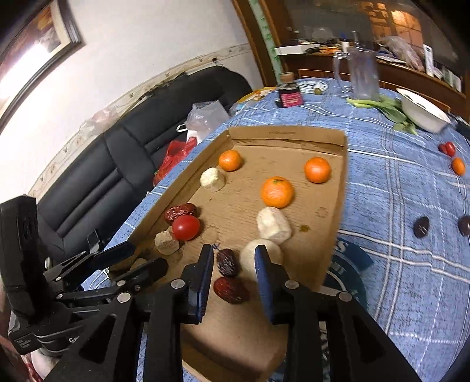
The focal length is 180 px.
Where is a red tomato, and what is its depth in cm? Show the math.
Location: (185, 226)
Opposite edges: (172, 231), (199, 224)
Apparent size = √((199 - 172)² + (231 - 224)²) = 28 px
Physical size ≈ 3.2 cm
Depth = focal length × physical size / apparent size = 180 × 3.2 / 28 = 20.6 cm
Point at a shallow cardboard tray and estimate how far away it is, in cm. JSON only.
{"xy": [235, 344], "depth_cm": 11.8}
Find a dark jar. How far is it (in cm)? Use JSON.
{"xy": [289, 92], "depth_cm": 34.2}
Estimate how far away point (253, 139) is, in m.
0.294
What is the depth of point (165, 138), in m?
0.954
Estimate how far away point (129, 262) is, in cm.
19.5
